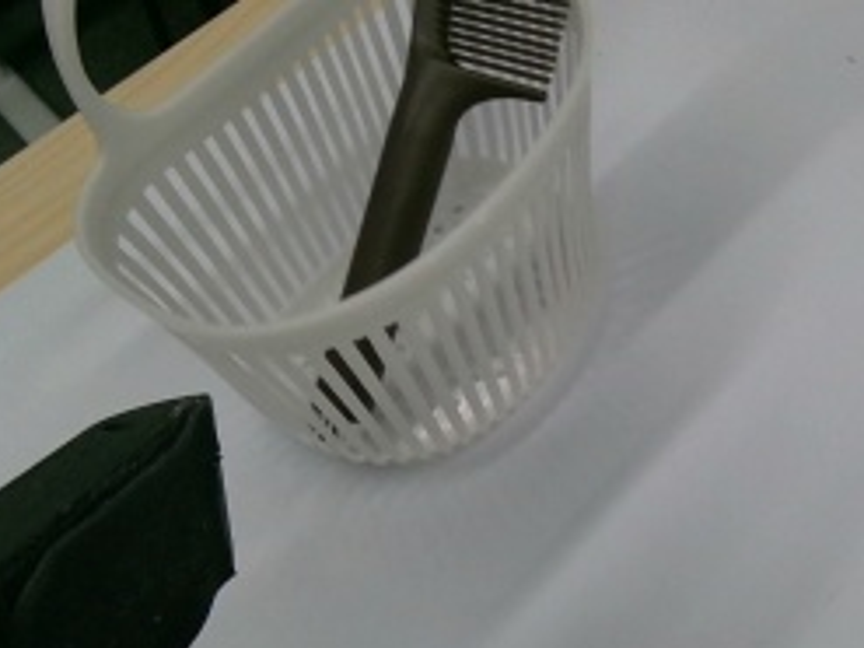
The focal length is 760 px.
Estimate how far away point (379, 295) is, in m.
0.16
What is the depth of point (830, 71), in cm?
29.7
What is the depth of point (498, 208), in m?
0.16
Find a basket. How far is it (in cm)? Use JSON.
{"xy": [215, 274], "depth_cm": 22.6}
